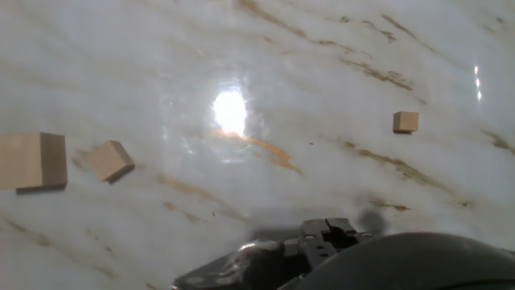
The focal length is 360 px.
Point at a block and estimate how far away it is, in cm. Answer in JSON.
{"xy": [33, 151], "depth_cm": 33.9}
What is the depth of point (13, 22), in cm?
39.0
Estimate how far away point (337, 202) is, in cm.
40.2
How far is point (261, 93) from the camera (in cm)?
40.4
